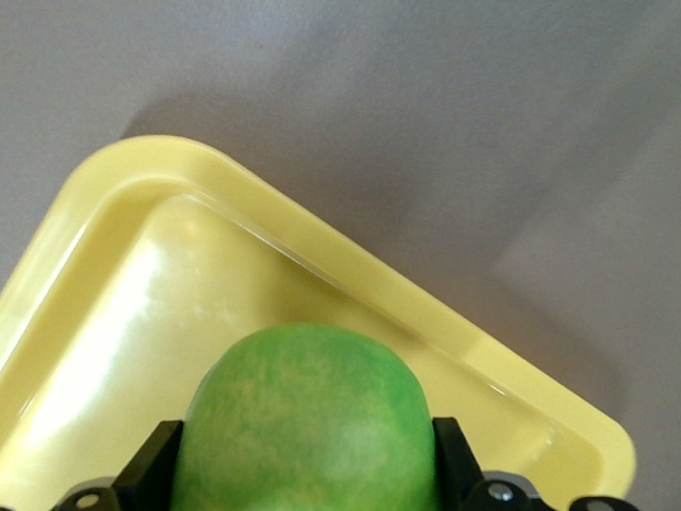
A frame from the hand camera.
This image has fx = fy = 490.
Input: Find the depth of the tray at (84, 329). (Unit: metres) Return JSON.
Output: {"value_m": 0.193}
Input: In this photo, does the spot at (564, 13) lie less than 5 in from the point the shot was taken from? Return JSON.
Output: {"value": false}
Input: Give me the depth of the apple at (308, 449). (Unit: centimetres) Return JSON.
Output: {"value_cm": 11.9}
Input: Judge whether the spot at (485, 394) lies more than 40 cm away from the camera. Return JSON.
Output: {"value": false}
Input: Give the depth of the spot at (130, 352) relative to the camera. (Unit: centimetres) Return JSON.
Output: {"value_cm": 20.0}
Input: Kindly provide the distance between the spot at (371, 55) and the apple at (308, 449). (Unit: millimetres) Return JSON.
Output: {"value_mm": 132}
